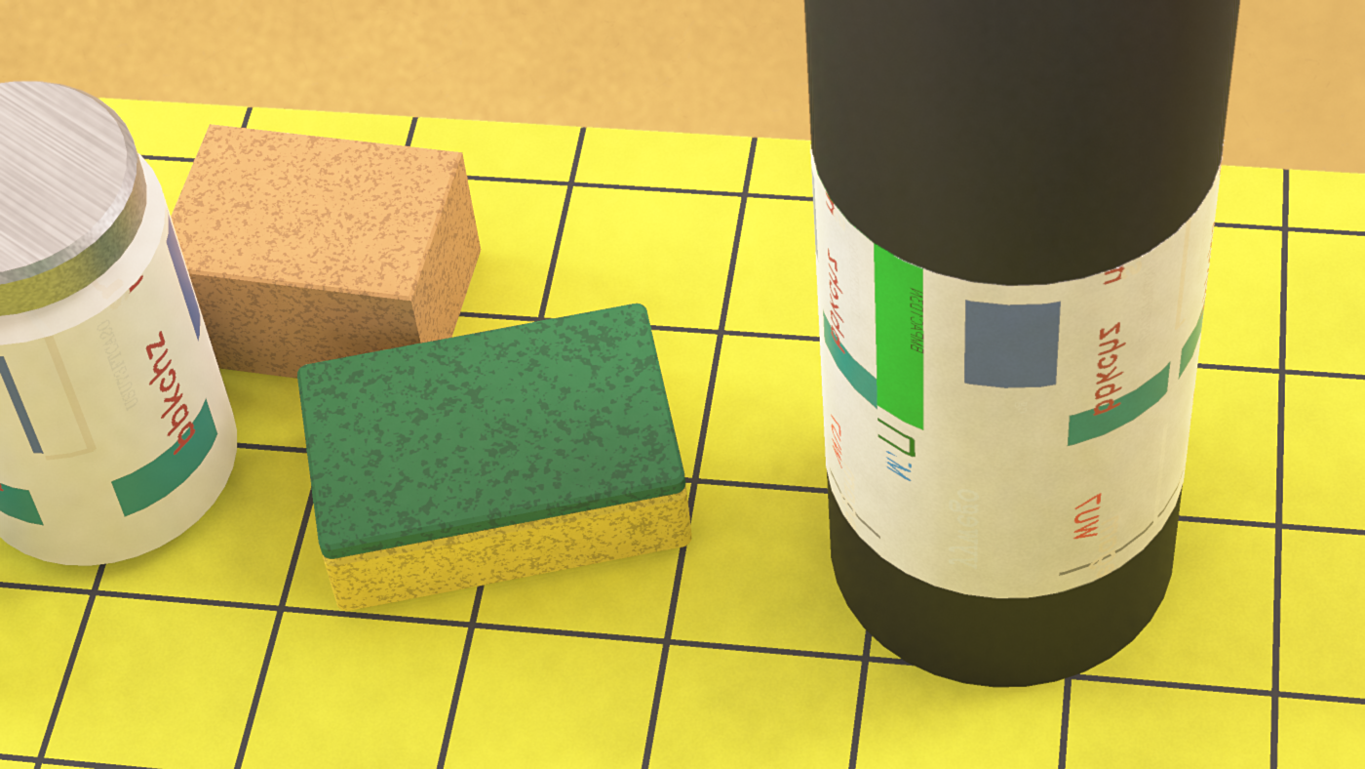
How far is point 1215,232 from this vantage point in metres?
0.790

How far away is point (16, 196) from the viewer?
0.668 metres

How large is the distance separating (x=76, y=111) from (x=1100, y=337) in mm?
255

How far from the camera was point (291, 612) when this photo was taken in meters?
0.733

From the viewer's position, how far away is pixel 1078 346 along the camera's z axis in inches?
23.62

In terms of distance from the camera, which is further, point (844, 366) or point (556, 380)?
point (556, 380)

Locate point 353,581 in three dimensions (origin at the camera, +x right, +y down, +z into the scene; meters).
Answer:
(-0.083, 0.050, 0.720)

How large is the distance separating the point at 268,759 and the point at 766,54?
1.311 meters

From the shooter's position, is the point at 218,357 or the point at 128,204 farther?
the point at 218,357

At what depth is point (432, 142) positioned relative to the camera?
831mm

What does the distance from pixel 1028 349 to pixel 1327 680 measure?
15.4 cm

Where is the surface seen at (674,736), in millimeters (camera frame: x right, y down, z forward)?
(-2, 87, 702)

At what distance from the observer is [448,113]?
6.407 feet

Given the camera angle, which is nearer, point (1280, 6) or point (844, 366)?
point (844, 366)

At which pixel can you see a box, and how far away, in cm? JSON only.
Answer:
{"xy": [323, 246], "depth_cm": 75.3}

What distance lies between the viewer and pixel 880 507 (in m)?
0.666

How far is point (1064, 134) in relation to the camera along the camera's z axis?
547 millimetres

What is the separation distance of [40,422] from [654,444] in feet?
0.498
